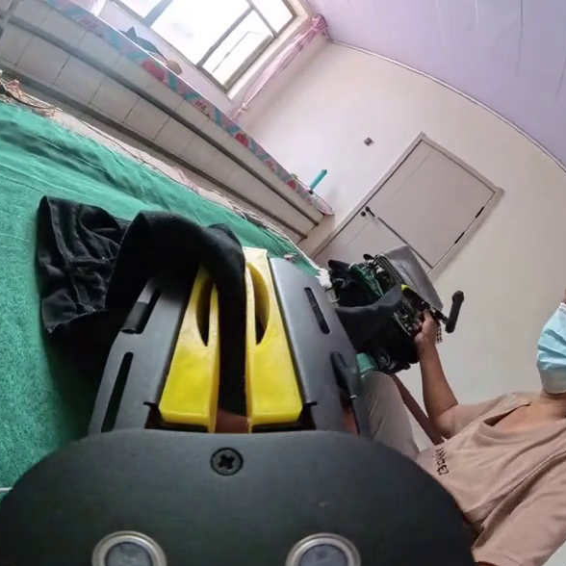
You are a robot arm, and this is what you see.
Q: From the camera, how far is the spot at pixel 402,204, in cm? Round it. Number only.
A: 275
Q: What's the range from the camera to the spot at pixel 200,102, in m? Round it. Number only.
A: 1.31
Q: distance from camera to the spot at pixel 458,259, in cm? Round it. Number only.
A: 249
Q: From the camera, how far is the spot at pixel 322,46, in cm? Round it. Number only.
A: 332
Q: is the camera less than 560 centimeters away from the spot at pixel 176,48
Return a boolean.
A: True
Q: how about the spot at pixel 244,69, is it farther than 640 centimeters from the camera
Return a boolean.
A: False
